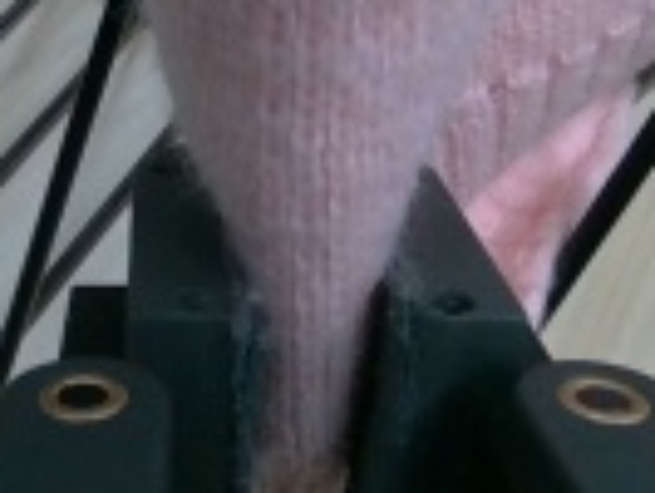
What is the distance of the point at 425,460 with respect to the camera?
0.083 meters

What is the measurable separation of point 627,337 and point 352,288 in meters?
0.231

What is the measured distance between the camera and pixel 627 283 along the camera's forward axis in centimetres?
31.0

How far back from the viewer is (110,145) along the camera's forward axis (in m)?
0.301

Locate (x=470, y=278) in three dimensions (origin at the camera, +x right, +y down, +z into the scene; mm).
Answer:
(11, 2, 87)

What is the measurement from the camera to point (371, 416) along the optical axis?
0.087 metres

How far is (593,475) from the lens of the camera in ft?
0.222

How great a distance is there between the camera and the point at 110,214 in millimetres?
289

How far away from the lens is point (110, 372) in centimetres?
7.5

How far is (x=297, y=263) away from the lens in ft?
0.275

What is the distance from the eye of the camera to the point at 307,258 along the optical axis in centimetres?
8.3

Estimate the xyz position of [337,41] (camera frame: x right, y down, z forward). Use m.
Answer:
(0.000, -0.014, 0.074)

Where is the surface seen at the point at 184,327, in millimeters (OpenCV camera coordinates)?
(-11, 6, 81)
